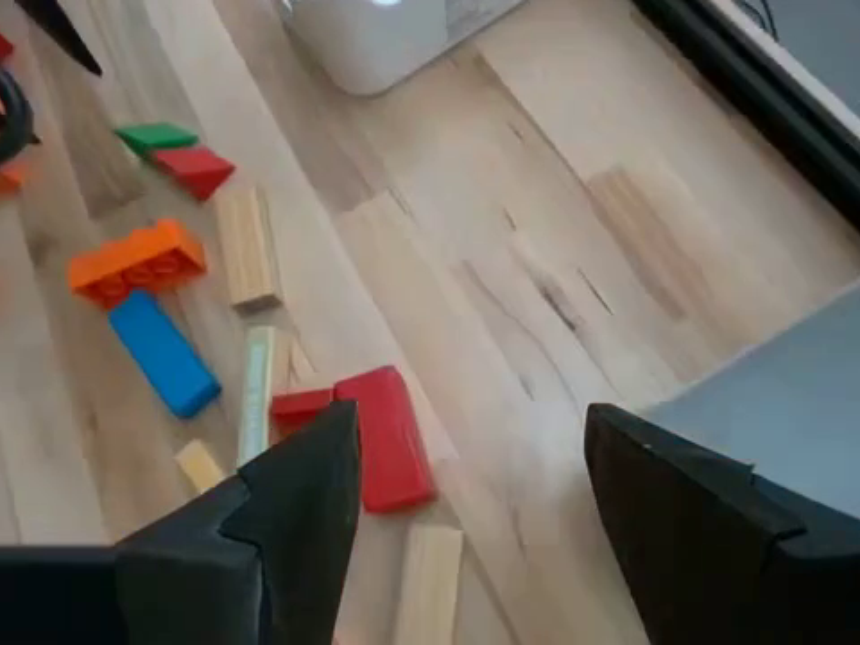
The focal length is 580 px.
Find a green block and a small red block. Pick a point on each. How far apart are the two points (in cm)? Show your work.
Green block: pixel (147, 137), depth ~ 36.1 cm
Small red block: pixel (197, 169), depth ~ 34.9 cm
Difference across the image ~ 4.4 cm
Depth difference = 36.1 - 34.9 = 1.2 cm
Distance = sqrt(difference across the image**2 + depth difference**2) = sqrt(4.4**2 + 1.2**2) = 4.6 cm
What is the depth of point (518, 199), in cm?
32.5
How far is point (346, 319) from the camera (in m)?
0.315
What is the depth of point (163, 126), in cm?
37.3
